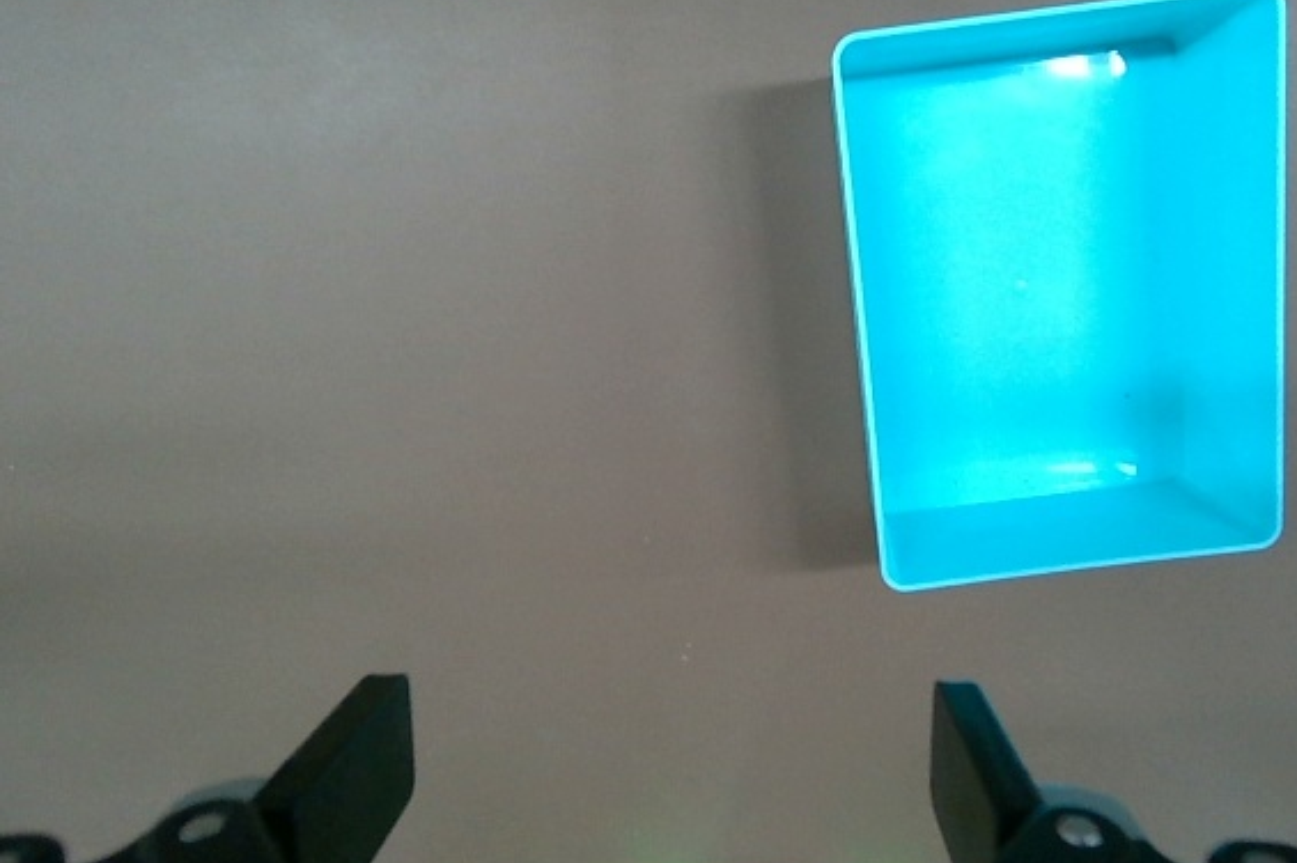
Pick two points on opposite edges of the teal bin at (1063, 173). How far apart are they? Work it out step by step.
True size ≈ 25.4 cm
Opposite edges: (854, 308), (1281, 267)
Size in pixels = √((1281 − 854)² + (308 − 267)²) = 429 px
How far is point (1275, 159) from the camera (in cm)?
49.1
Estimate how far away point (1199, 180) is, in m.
0.563
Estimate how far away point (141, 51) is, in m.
0.570
